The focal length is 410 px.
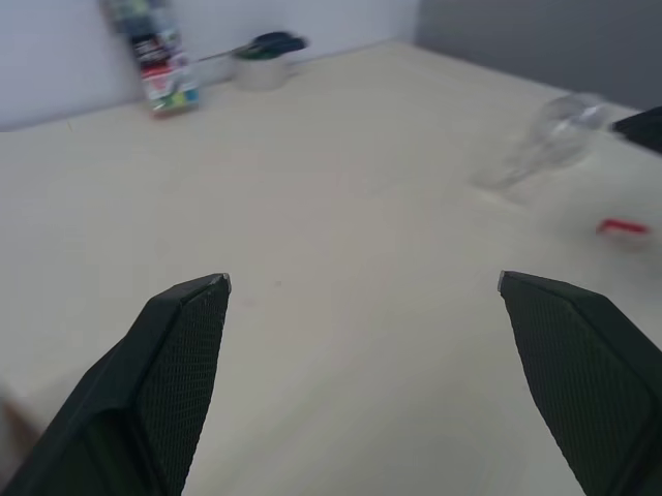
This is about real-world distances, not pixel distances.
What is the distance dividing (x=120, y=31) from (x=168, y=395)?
0.544 meters

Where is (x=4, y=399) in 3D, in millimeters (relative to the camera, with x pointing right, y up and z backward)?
(-182, -84, -222)

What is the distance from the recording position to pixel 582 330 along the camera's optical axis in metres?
0.071

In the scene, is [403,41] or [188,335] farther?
[403,41]

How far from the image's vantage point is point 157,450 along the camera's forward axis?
0.063 meters

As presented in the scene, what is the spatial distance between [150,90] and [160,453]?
1.708ft

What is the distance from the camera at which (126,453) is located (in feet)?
0.197

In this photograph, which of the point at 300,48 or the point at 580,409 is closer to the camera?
the point at 580,409

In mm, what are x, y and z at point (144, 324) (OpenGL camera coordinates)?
(-33, -13, -71)

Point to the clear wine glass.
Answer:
(547, 133)

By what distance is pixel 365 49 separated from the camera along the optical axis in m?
0.788

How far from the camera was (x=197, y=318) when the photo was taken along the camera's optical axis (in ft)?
0.265

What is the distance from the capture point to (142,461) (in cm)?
6.2

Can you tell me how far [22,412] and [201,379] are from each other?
206 millimetres

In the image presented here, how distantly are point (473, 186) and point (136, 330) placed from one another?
379 mm

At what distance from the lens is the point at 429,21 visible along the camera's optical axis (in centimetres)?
88.0

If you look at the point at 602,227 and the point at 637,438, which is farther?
the point at 602,227

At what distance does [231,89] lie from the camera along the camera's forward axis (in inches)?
22.72
